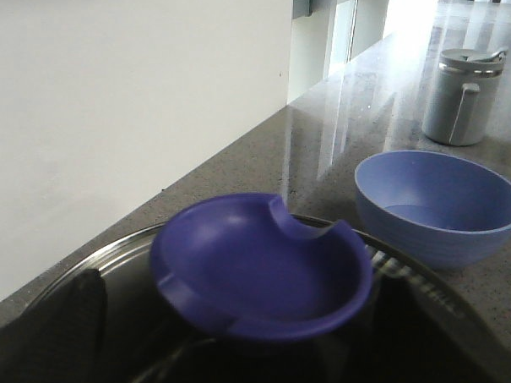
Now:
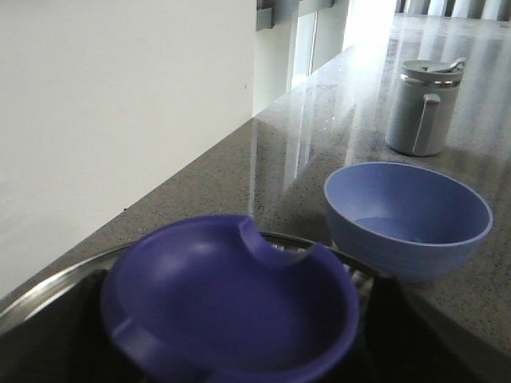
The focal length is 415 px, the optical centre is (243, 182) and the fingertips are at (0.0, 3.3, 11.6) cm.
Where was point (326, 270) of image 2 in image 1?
[344, 244]
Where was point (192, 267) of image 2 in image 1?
[226, 236]
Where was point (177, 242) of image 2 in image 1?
[214, 215]
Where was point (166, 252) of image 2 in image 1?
[204, 222]
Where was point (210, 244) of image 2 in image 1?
[243, 218]
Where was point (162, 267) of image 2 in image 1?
[201, 235]
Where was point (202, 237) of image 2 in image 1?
[236, 211]
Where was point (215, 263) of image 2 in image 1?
[247, 234]
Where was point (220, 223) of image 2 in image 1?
[252, 200]
